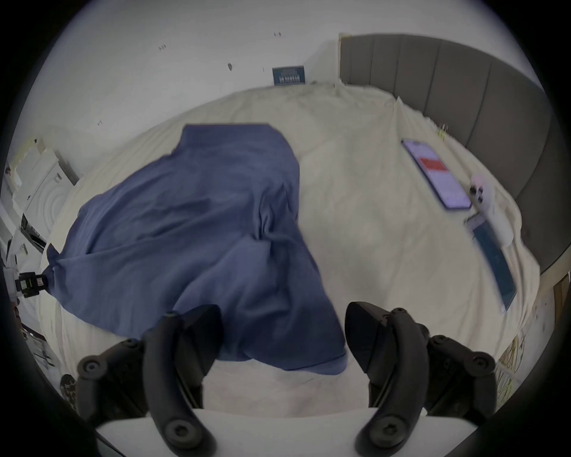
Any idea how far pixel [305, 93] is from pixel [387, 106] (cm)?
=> 28 cm
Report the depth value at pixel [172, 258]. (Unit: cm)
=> 18 cm
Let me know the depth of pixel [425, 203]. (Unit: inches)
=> 7 in
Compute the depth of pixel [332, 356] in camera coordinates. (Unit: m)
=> 0.12 m
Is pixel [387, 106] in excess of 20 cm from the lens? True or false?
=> true
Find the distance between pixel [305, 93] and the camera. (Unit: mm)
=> 461 mm
